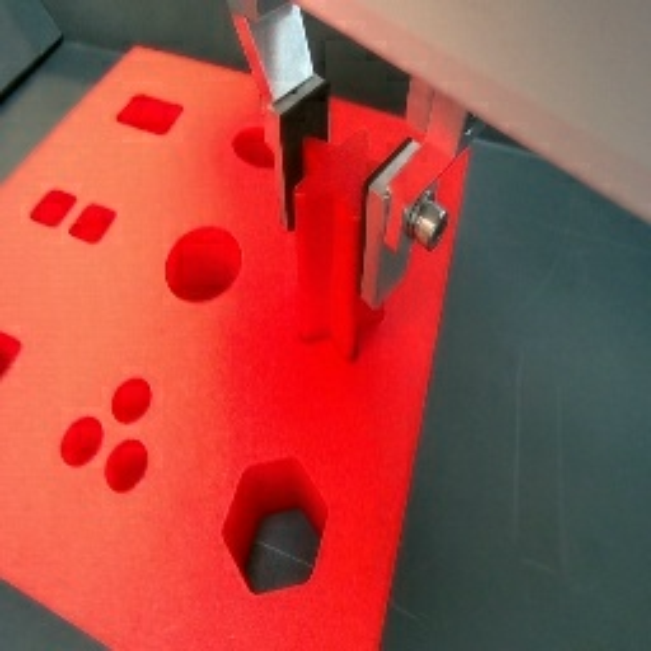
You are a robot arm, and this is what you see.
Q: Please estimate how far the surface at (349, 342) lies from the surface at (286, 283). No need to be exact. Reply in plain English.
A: 4 centimetres
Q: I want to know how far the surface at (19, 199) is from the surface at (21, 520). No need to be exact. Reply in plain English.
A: Just about 13 centimetres.
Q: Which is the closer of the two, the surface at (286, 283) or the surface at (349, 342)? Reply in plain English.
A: The surface at (349, 342) is in front.
